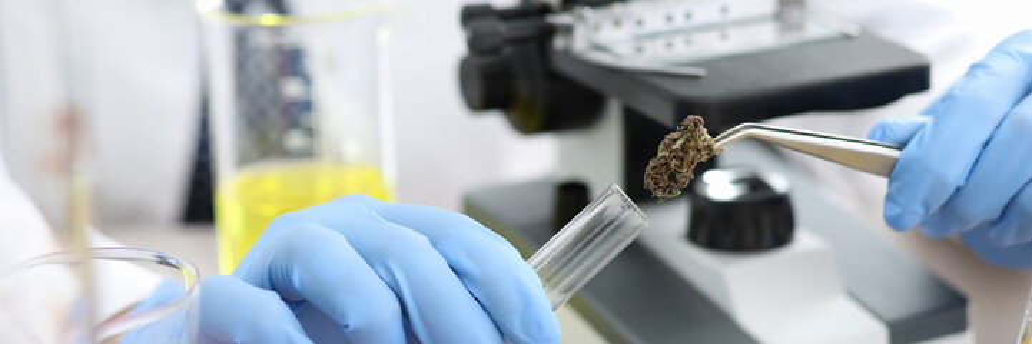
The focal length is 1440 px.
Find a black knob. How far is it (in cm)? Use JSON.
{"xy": [740, 209], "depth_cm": 62.5}
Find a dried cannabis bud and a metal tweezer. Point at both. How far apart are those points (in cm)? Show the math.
Dried cannabis bud: pixel (679, 158), depth ~ 49.2 cm
Metal tweezer: pixel (820, 146), depth ~ 51.3 cm
Offset in the image plane ~ 5.3 cm
Depth offset = 51.3 - 49.2 = 2.1 cm
Total distance = sqrt(offset in the image plane**2 + depth offset**2) = sqrt(5.3**2 + 2.1**2) = 5.7 cm
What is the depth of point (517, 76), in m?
0.676
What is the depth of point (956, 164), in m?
0.570
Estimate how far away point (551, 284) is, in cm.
50.9
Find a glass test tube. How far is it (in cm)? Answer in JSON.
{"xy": [587, 244], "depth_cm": 49.1}
